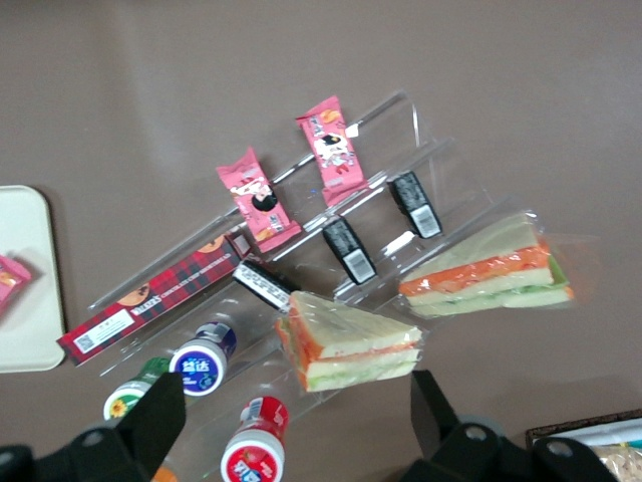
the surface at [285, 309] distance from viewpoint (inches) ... 16
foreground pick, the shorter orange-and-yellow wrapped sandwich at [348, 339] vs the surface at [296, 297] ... shorter orange-and-yellow wrapped sandwich at [348, 339]
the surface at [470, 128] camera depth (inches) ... 21
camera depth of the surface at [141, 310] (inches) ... 17
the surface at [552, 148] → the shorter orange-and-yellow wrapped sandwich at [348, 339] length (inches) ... 17
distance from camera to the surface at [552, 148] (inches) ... 21
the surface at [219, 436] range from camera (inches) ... 22
